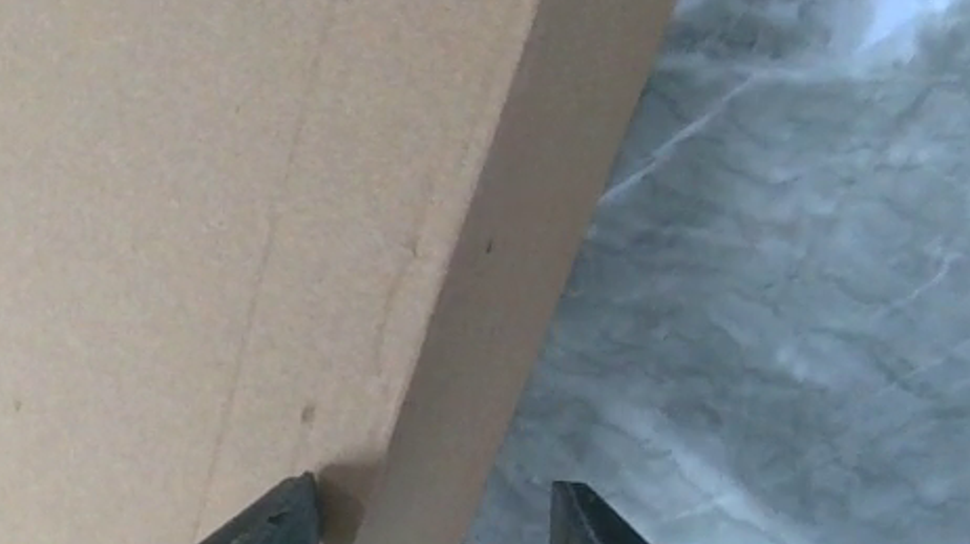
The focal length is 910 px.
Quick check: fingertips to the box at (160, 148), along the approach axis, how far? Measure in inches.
1.7 inches in the pointing direction.
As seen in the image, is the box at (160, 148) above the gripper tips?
Yes.
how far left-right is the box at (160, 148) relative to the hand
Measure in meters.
0.045 meters to the left.
